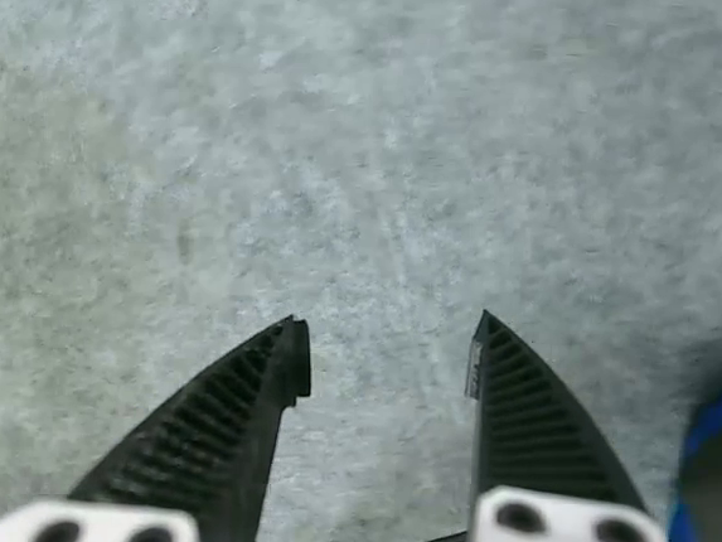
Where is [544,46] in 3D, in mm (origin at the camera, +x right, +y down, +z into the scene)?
(75, -92, 235)

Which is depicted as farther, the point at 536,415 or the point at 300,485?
the point at 300,485

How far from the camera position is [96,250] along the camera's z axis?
0.268 m

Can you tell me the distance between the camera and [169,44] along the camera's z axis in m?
0.243

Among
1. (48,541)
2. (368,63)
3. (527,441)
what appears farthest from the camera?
(368,63)

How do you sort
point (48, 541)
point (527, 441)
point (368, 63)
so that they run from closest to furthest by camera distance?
1. point (48, 541)
2. point (527, 441)
3. point (368, 63)

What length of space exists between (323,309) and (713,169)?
177 mm

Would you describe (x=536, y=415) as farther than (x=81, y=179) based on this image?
No

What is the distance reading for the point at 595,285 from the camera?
0.258 m

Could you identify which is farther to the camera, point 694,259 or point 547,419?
point 694,259

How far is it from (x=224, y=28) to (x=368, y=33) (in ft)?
0.201

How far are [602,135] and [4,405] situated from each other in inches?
12.35

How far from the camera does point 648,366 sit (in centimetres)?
26.5

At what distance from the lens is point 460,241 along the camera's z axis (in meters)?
0.256

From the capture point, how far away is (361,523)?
0.293m

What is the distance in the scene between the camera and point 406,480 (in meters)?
0.286

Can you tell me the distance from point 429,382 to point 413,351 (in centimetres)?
1.7

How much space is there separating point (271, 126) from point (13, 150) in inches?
4.78

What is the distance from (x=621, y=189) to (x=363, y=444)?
16.6 centimetres

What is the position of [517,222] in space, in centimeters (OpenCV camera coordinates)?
(6.8, -2.1, 25.3)

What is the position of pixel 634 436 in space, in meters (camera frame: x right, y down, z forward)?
(0.127, 0.077, 0.274)

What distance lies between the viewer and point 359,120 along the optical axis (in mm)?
246

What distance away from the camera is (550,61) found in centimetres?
23.6
